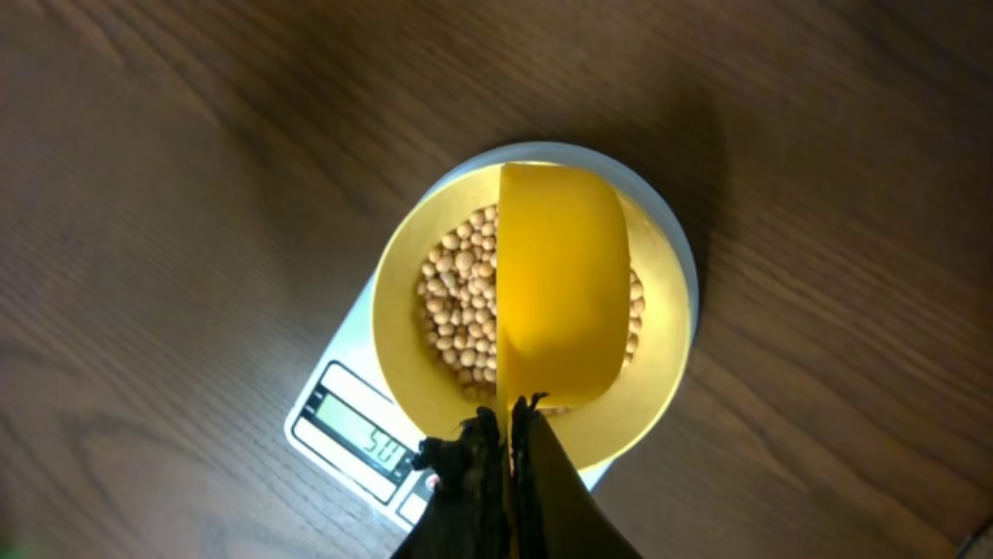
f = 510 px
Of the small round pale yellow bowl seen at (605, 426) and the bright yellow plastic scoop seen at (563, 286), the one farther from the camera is the small round pale yellow bowl.
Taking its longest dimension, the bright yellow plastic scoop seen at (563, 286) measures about 5.8 cm.
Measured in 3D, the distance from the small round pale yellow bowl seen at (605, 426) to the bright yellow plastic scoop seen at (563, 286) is 10.7 cm.
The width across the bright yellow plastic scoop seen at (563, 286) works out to 3.1 cm.
